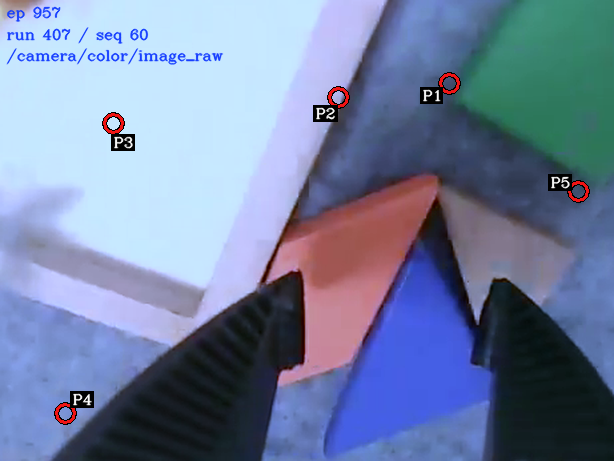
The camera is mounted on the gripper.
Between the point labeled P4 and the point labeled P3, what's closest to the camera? The point labeled P3.
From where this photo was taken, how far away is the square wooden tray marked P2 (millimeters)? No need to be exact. Around 111 mm.
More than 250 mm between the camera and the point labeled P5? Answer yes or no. No.
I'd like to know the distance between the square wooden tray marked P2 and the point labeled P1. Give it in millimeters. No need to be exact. Around 24 mm.
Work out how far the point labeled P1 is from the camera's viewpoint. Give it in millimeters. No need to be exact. Around 118 mm.
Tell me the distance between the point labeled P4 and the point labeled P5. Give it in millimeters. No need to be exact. Around 140 mm.
